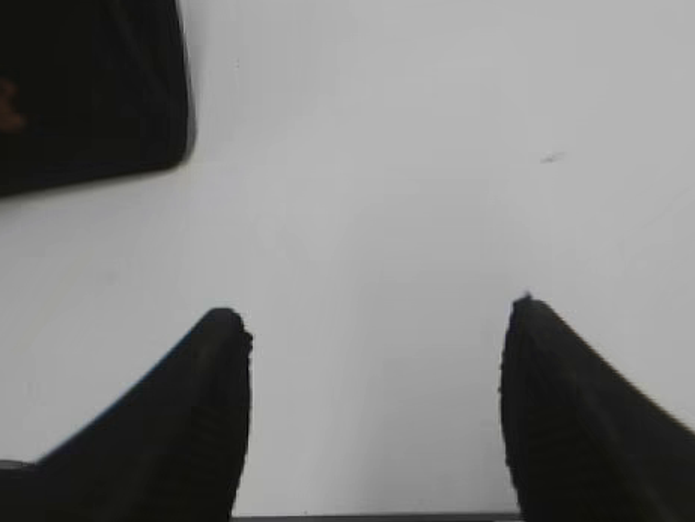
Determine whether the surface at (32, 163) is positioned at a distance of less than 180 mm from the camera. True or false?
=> false
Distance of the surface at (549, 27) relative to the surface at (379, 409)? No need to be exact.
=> It's about 263 mm.
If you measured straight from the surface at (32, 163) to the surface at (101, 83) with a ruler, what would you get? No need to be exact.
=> Close to 64 mm.
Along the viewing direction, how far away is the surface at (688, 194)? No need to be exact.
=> Looks like 387 mm.
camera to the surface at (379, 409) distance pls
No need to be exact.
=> Around 346 mm.
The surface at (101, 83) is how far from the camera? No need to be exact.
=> Around 360 mm.
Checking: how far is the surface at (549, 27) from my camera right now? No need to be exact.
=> 449 mm, roughly.
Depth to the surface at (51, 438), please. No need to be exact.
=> Close to 351 mm.
